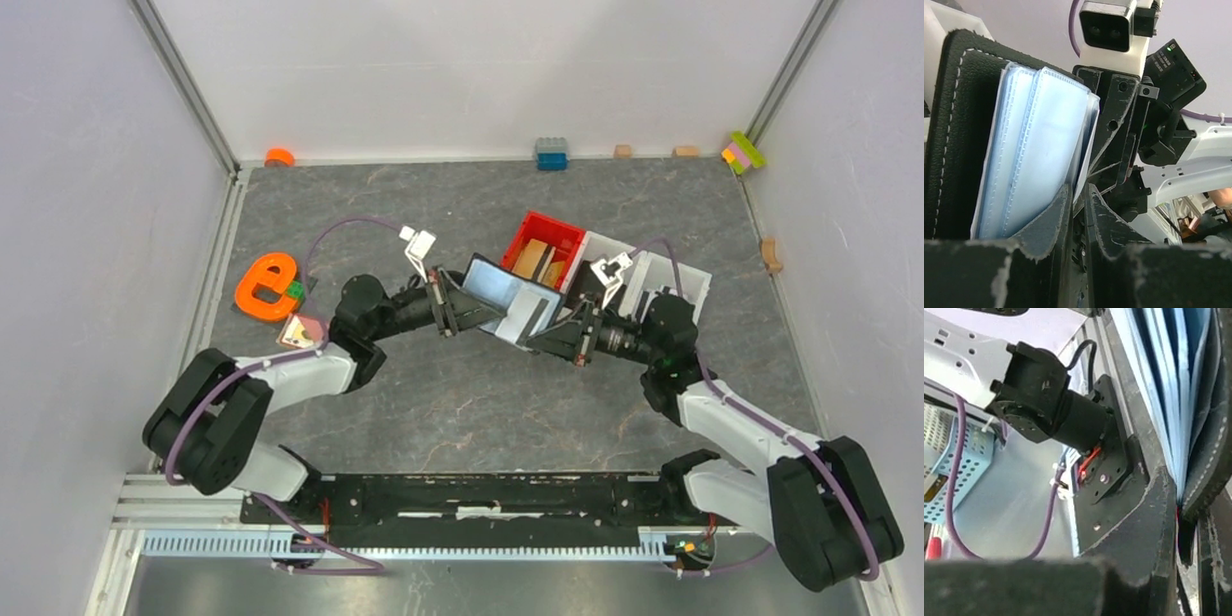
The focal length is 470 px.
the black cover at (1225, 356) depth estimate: 3.4 inches
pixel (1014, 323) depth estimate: 32.2 inches
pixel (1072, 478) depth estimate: 24.2 inches
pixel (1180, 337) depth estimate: 3.7 inches
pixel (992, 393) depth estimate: 19.4 inches
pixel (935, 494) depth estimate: 36.7 inches
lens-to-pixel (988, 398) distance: 19.8 inches
